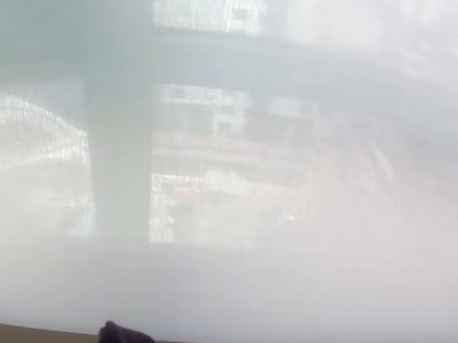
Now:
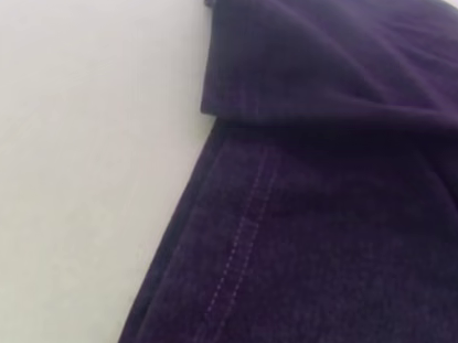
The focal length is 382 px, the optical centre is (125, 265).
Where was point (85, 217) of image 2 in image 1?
out of view
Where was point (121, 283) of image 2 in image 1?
out of view
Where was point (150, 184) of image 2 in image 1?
out of view
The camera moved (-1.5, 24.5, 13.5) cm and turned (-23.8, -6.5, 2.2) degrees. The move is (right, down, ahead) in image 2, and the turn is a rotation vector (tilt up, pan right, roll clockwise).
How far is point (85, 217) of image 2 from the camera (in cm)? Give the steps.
Same point in image 1: out of view, so can't triangulate
Estimated depth ≈ 16.9 cm
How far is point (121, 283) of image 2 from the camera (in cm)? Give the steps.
Same point in image 1: out of view, so can't triangulate
Estimated depth ≈ 15.9 cm
